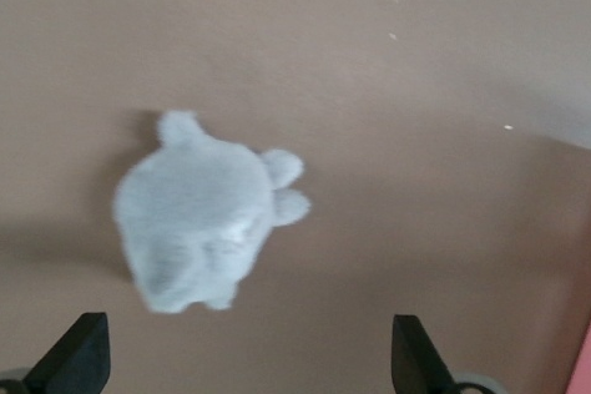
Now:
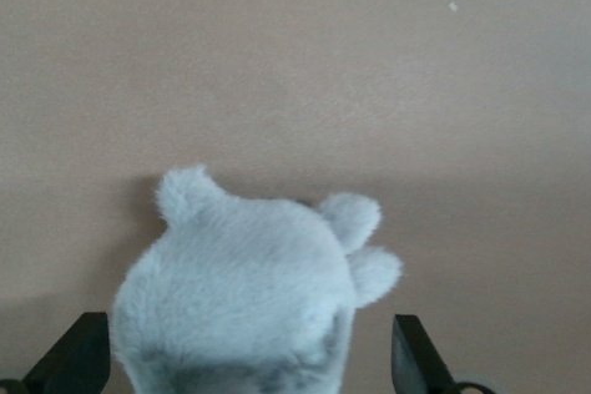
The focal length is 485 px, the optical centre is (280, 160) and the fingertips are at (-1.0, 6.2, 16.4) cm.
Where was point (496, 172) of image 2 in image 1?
[398, 161]
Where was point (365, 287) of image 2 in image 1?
[282, 213]
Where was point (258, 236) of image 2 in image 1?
[218, 161]
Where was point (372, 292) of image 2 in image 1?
[285, 217]
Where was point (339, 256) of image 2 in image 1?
[267, 186]
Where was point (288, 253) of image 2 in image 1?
[234, 176]
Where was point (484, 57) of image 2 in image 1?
[408, 78]
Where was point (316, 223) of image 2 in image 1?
[256, 163]
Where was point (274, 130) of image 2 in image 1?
[245, 98]
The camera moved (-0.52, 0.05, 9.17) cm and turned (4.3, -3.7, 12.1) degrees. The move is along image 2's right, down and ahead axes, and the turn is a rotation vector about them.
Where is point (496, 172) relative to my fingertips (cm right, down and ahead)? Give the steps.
Match in image 1: (398, 161)
Lens distortion: small
With the camera's turn undone = (398, 161) rotated by (-4.3, 3.7, -12.1) degrees = (433, 169)
Disparity in x = 433 - 496 = -63 px
Pixels from centre = 433 - 280 = 153 px
Depth = (focal length × move right - pixels from centre × move ahead) / disparity = (485 × (-0.52) - 153 × 9.17) / (-63) = (-252.2 - 1403.01) / (-63) = -1655.21 / (-63) = 26.3 cm
Right of the camera = (x - centre x) × depth / focal length = (496 - 280) × 26.3 / 485 = 11.7 cm
Down from the camera = (y - centre y) × depth / focal length = (172 - 160) × 26.3 / 485 = 0.7 cm
Offset = (right, down, depth) - fingertips = (11.7, 0.7, 26.3) - (-1.0, 6.2, 16.4) = (12.7, -5.5, 9.9) cm
Would the fingertips close on that exact spot? no
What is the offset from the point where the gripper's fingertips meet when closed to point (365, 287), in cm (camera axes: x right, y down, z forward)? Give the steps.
Match in image 1: (282, 213)
Lens distortion: small
With the camera's turn undone = (282, 213) rotated by (-4.3, 3.7, -12.1) degrees = (328, 245)
Disparity in y = 245 - 287 = -42 px
Pixels from centre = 245 - 160 = 85 px
Depth = (focal length × move down - pixels from centre × move ahead) / disparity = (485 × 0.05 - 85 × 9.17) / (-42) = (24.25 - 779.45) / (-42) = -755.2 / (-42) = 18.0 cm
Right of the camera = (x - centre x) × depth / focal length = (365 - 280) × 18.0 / 485 = 3.2 cm
Down from the camera = (y - centre y) × depth / focal length = (287 - 160) × 18.0 / 485 = 4.7 cm
Offset = (right, down, depth) - fingertips = (3.2, 4.7, 18.0) - (-1.0, 6.2, 16.4) = (4.2, -1.5, 1.6) cm
Would the fingertips close on that exact spot? no
